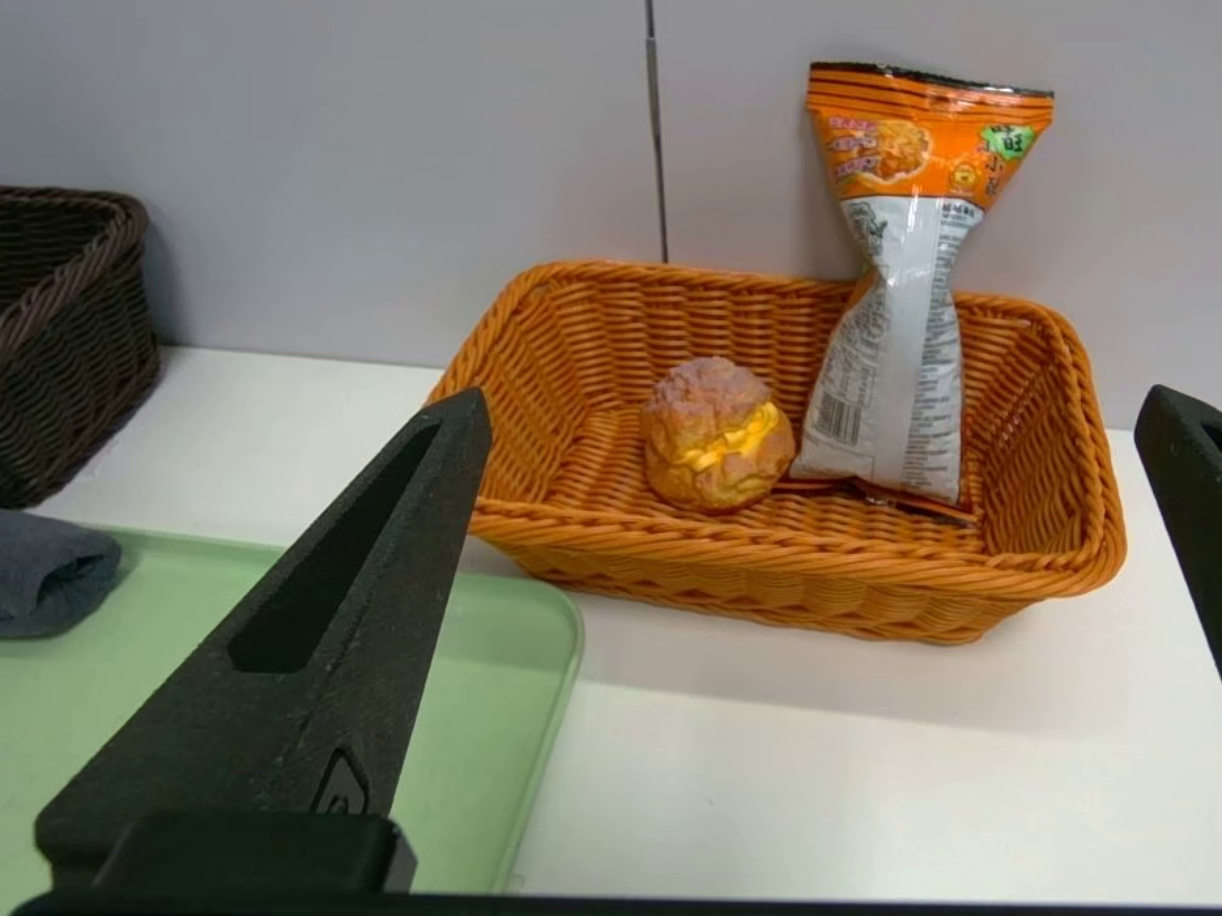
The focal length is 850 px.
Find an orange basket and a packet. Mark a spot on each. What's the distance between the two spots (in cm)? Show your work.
Orange basket: pixel (826, 561), depth ≈ 31.1 cm
Packet: pixel (924, 136), depth ≈ 36.7 cm
Gap across the image ≈ 18.3 cm
Depth gap = 36.7 − 31.1 = 5.6 cm
Distance = √(gap across the image² + depth gap²) = √(18.3² + 5.6²) = 19.1 cm
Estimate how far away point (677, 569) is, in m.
0.356
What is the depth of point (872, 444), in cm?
40.3
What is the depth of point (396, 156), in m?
0.446
